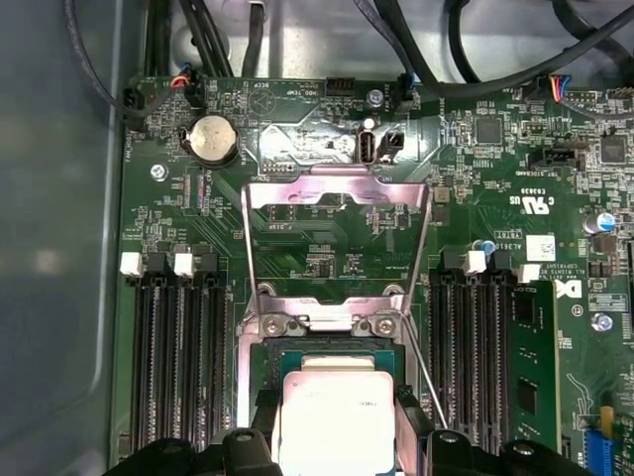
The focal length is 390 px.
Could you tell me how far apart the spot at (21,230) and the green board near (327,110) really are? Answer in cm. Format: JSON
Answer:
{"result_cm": 12.4}
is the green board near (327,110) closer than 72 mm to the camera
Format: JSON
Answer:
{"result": false}
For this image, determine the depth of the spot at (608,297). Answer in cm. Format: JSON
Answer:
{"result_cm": 17.3}
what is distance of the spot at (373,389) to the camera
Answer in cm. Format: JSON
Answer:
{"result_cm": 14.9}
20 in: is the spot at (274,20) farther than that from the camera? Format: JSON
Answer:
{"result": false}
